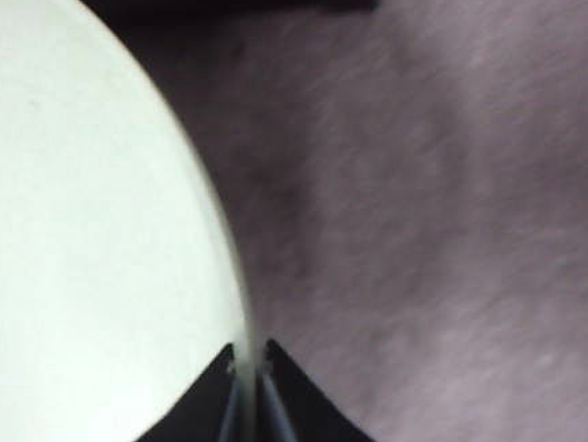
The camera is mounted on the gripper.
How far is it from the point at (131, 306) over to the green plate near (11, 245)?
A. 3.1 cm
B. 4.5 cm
B
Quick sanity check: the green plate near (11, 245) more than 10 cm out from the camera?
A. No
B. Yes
B
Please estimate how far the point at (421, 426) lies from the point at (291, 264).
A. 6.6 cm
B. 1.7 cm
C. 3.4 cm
A
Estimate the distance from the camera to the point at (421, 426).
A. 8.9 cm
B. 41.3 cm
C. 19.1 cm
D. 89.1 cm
C
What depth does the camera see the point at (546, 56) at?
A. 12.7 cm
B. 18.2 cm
B
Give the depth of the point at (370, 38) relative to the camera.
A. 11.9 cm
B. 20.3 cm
B
